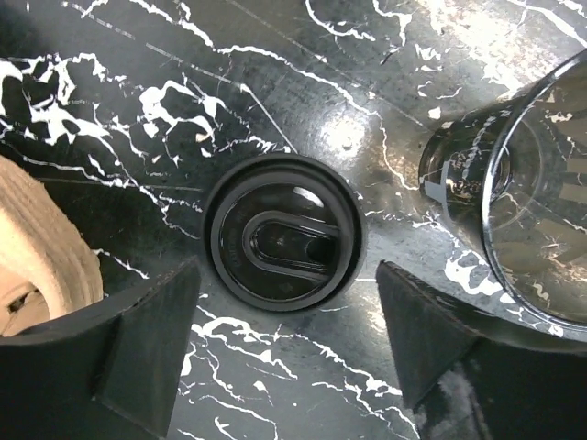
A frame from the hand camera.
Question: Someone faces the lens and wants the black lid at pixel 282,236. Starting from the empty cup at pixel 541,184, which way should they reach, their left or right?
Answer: right

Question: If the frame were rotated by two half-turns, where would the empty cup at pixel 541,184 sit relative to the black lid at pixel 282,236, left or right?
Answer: right

